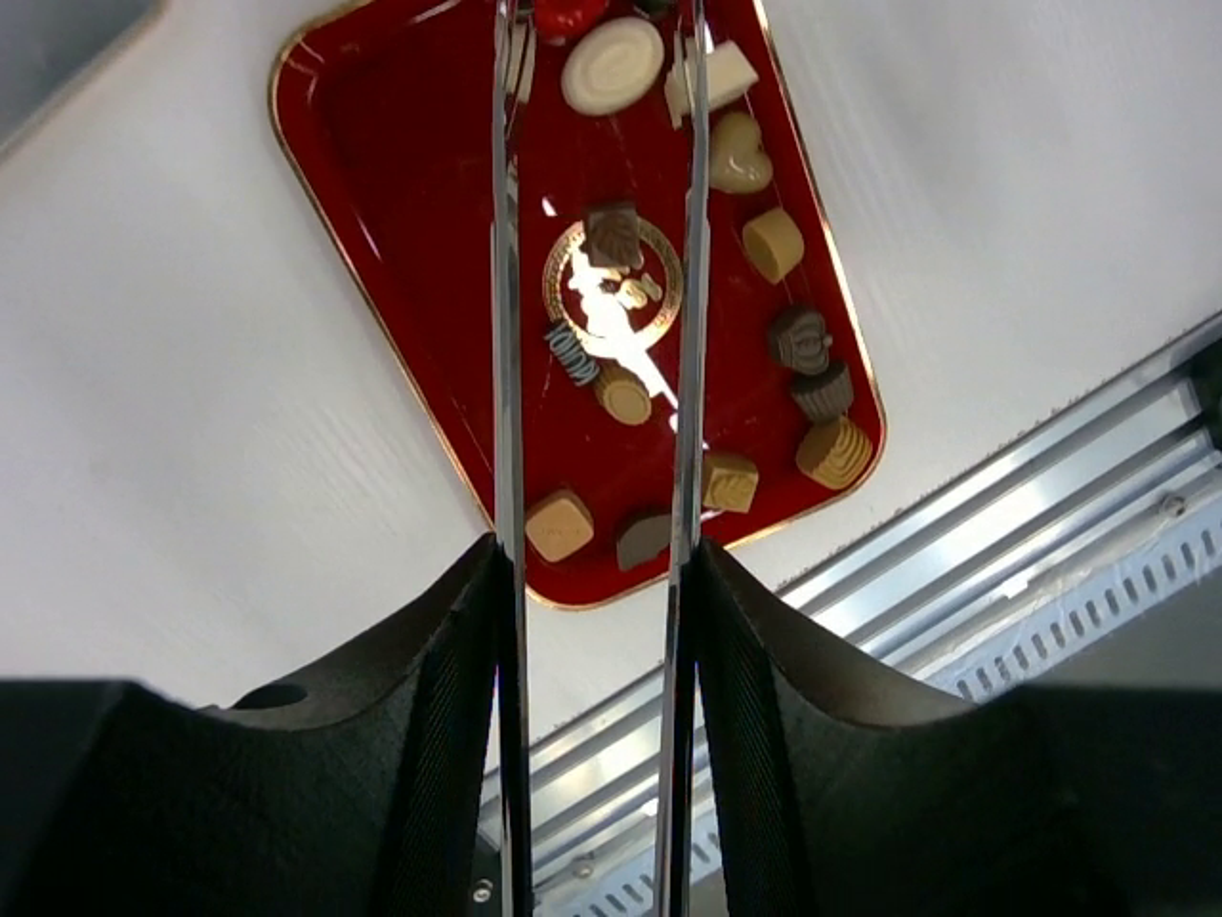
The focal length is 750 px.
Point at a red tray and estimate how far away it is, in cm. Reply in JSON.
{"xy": [384, 172], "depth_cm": 27.0}
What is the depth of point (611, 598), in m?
0.32
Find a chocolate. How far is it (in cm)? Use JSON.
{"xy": [621, 396], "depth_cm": 29.5}
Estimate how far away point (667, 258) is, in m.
0.29
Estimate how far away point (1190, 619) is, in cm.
39.6
